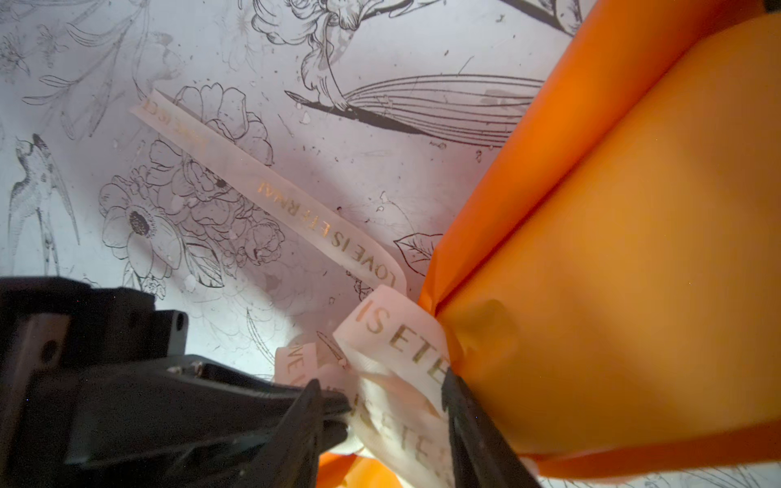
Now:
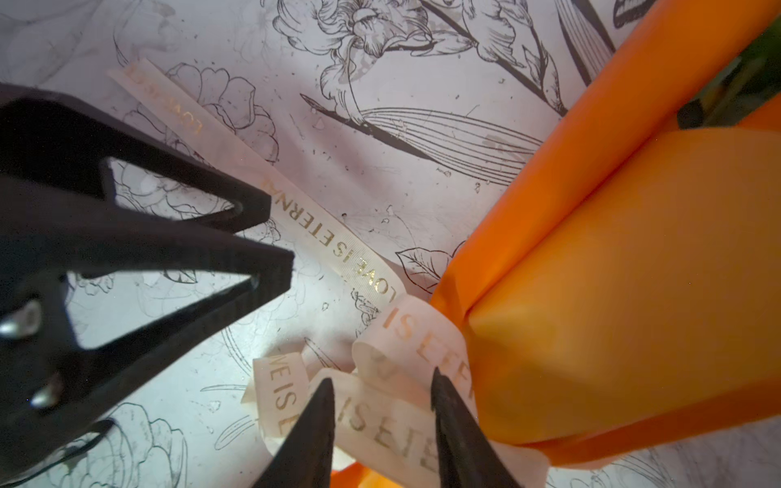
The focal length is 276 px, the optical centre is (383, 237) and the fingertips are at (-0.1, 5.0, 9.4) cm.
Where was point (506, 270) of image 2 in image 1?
[489, 251]
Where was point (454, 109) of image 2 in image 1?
[443, 68]
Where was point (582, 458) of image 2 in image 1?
[583, 473]
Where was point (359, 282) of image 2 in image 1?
[361, 274]
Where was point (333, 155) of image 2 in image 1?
[322, 148]
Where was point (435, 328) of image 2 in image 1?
[410, 321]
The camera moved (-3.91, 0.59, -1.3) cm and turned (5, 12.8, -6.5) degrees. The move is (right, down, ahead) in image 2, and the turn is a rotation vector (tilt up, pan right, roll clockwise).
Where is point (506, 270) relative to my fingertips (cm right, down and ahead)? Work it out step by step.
Same point in image 1: (489, 251)
Lens distortion: small
Without the rotation = (489, 251) rotated by (-5, -12.8, 6.5) degrees = (420, 282)
Disparity in x = 420 − 506 = -86 px
Pixels from centre = 420 − 383 = 37 px
Depth = (focal length × move right − pixels from centre × move ahead) / disparity = (276 × (-3.91) − 37 × (-1.3)) / (-86) = (-1079.16 − (-48.1)) / (-86) = -1031.06 / (-86) = 12.0 cm
Right of the camera = (x − centre x) × depth / focal length = (506 − 383) × 12.0 / 276 = 5.3 cm
Down from the camera = (y − centre y) × depth / focal length = (270 − 237) × 12.0 / 276 = 1.4 cm
Offset = (right, down, depth) − fingertips = (5.3, 1.4, 12.0) − (-0.1, 5.0, 9.4) = (5.4, -3.6, 2.6) cm
Between the fingers? no
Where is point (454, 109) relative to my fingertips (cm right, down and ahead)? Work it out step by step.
Same point in image 1: (443, 68)
Lens distortion: small
Without the rotation = (443, 68) rotated by (-5, -12.8, 6.5) degrees = (395, 108)
Disparity in x = 395 − 454 = -59 px
Pixels from centre = 395 − 383 = 12 px
Depth = (focal length × move right − pixels from centre × move ahead) / disparity = (276 × (-3.91) − 12 × (-1.3)) / (-59) = (-1079.16 − (-15.6)) / (-59) = -1063.56 / (-59) = 18.0 cm
Right of the camera ≈ 4.6 cm
Down from the camera ≈ -7.9 cm
Offset = (right, down, depth) − fingertips = (4.6, -7.9, 18.0) − (-0.1, 5.0, 9.4) = (4.7, -12.9, 8.6) cm
Between the fingers? no
